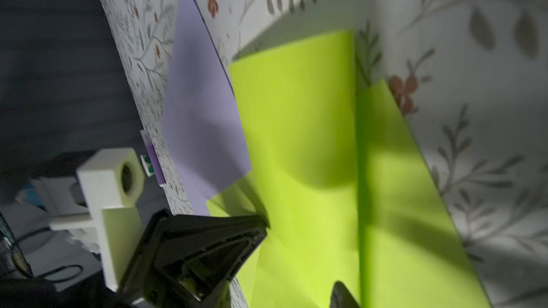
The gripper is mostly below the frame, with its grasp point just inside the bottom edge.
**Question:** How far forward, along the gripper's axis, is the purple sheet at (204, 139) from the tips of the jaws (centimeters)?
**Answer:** 17.0 cm along the approach axis.

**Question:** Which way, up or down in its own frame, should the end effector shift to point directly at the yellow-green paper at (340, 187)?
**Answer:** In the gripper's frame, the vertical direction toward the yellow-green paper at (340, 187) is up.

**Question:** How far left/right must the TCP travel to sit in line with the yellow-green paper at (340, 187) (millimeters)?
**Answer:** 26 mm right to line up with the yellow-green paper at (340, 187).

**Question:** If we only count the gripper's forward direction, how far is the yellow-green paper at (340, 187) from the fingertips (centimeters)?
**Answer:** Approximately 2.7 cm.

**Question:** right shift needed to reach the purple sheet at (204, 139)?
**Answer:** No

